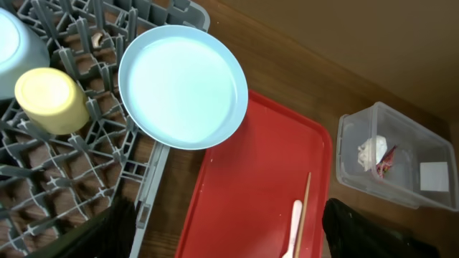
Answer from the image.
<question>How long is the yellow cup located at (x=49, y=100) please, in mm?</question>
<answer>95 millimetres</answer>
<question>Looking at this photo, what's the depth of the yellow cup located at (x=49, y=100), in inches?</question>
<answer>10.2 inches</answer>
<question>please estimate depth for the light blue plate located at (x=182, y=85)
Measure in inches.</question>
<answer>13.5 inches</answer>
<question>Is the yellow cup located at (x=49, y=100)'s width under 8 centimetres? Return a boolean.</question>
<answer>True</answer>
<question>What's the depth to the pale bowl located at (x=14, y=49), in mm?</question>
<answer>271 millimetres</answer>
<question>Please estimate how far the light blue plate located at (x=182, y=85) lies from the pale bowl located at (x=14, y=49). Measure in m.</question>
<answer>0.199 metres</answer>
